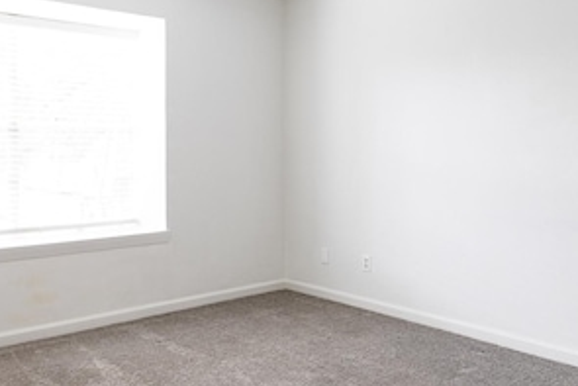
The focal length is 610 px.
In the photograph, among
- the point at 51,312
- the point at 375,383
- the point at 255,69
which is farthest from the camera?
the point at 255,69

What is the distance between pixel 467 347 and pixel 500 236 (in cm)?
68

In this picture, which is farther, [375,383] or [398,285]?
[398,285]

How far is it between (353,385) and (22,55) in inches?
115

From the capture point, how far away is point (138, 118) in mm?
4496

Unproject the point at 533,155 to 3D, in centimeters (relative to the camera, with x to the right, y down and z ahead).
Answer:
(137, -22, 355)

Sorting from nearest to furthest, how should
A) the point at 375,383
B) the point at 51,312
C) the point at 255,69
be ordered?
the point at 375,383
the point at 51,312
the point at 255,69

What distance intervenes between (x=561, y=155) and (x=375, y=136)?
1290 millimetres

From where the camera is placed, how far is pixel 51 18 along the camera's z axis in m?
3.99

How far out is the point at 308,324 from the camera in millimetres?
4121

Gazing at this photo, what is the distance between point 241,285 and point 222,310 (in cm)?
44

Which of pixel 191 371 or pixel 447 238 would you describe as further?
pixel 447 238

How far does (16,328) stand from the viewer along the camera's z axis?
142 inches

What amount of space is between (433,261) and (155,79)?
229 cm

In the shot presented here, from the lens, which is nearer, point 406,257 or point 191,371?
point 191,371

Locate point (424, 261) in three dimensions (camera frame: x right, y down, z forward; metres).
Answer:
(0.87, 0.44, 4.12)

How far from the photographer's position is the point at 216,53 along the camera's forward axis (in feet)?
14.9

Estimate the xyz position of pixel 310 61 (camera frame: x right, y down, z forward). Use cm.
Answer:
(16, -104, 479)

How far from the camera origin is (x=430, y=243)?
408cm

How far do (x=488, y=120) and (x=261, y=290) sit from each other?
2.22m

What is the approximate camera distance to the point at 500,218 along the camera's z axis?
371cm

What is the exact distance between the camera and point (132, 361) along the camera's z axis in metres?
3.36

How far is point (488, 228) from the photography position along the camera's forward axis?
3.77 metres
